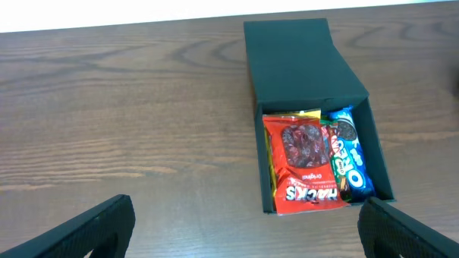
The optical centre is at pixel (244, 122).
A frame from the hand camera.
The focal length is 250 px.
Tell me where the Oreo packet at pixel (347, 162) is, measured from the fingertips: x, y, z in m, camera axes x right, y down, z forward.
0.181, 0.039, 0.335
